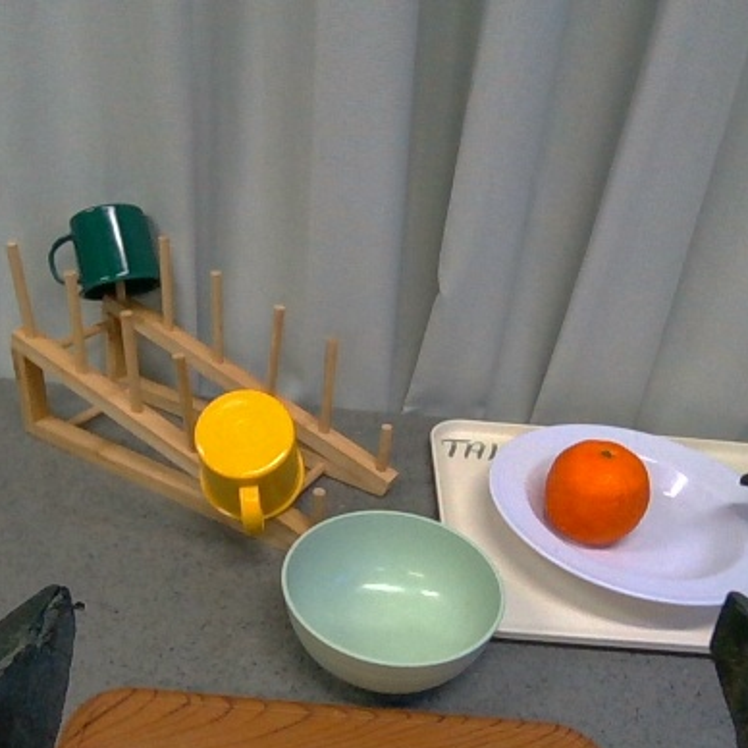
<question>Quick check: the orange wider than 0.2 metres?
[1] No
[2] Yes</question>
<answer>[1]</answer>
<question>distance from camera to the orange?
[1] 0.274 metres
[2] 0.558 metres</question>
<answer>[2]</answer>
